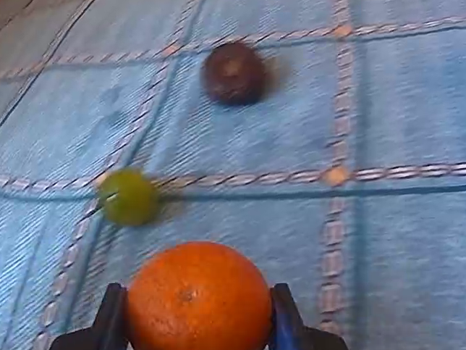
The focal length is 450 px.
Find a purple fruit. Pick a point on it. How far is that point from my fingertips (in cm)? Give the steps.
Where the fingertips would meet: at (197, 308), depth ~ 12.9 cm
Purple fruit: at (234, 73), depth ~ 25.1 cm
Ahead = object depth - fingertip depth = 25.1 - 12.9 = 12.2 cm
Right of the fingertips ~ 2.2 cm
Down from the fingertips ~ -10.1 cm
Distance = sqrt(ahead**2 + right**2 + down**2) = sqrt(12.2**2 + 2.2**2 + (-10.1)**2) = 16.0 cm
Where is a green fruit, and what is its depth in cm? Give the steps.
Position in the image: (128, 196)
Edge pixels: (97, 200), (161, 193)
Apparent size = sqrt((161 - 97)**2 + (200 - 193)**2) = 64 px
True size ~ 3.2 cm
Distance = focal length * true size / apparent size = 450 * 3.2 / 64 = 22.5 cm
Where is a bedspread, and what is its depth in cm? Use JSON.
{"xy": [415, 231], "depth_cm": 17.2}
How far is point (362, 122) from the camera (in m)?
0.222
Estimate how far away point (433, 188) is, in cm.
18.2
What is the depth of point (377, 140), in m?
0.211
